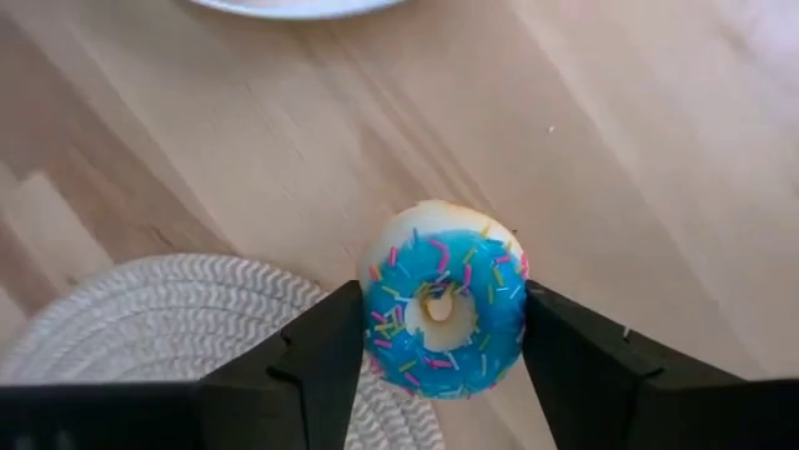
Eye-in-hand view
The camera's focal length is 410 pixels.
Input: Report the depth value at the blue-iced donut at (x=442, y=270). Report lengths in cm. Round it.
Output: The blue-iced donut at (x=442, y=270) sits about 10cm away.
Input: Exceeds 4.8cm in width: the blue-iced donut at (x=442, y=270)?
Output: nope
